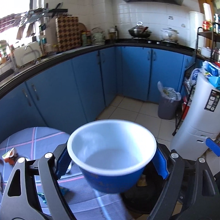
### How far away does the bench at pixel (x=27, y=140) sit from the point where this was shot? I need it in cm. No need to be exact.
28 cm

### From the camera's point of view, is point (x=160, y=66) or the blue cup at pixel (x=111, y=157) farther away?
point (x=160, y=66)

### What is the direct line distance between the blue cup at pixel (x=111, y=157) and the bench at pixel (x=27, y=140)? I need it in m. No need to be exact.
0.35 m

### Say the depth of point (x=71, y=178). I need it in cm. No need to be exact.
20 cm

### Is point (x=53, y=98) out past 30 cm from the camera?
yep

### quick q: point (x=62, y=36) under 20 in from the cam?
nope

